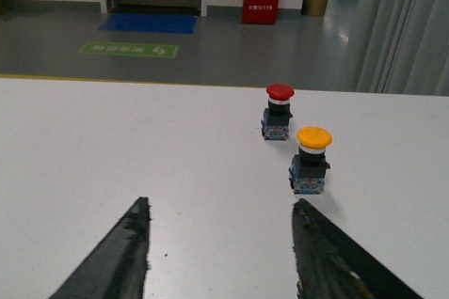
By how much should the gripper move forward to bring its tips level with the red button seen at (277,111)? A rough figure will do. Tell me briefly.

377 millimetres in the pointing direction.

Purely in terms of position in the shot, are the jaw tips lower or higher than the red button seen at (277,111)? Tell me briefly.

The jaw tips are lower in the shot.

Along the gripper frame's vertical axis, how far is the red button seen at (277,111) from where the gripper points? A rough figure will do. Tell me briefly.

Shift 171 millimetres down.

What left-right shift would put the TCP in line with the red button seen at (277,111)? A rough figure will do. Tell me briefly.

119 millimetres right, more or less.

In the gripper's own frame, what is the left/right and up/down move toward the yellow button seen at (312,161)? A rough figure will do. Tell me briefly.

Move the gripper 132 millimetres right and 171 millimetres down.

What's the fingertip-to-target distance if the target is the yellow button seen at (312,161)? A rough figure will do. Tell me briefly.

The yellow button seen at (312,161) is 338 millimetres away.

